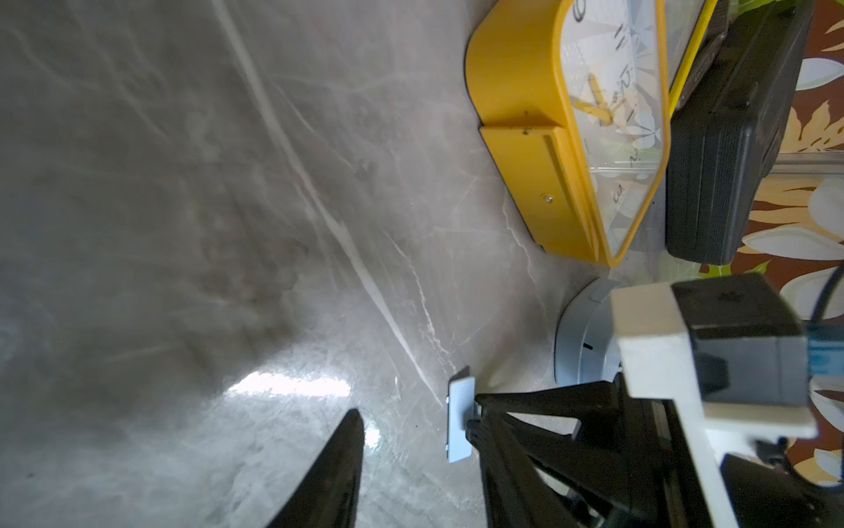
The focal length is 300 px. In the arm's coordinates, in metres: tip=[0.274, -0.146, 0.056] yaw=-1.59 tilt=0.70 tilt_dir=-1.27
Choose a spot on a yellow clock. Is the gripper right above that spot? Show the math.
Yellow clock: pixel (558, 147)
Going straight down, the gripper lands at: (355, 362)
Gap right in the picture ≈ 0.071 m
Gap up in the picture ≈ 0.083 m
Picture right, in the arm's axes = (cos(yaw), sin(yaw)) = (cos(-1.59), sin(-1.59)) = (-0.019, -1.000)
Picture up, in the arm's axes = (-sin(yaw), cos(yaw)) = (1.000, -0.019)
Move = gap right × picture right + gap up × picture up = 0.071 × (-0.019, -1.000) + 0.083 × (1.000, -0.019) = (0.082, -0.073) m
Goal = tip + move = (0.274, -0.146) + (0.082, -0.073) = (0.356, -0.219) m
Distance to move = √(0.082² + (-0.073)²) = 0.110 m
Lined up (within 0.02 m)? 0.110 ≥ 0.02, so no
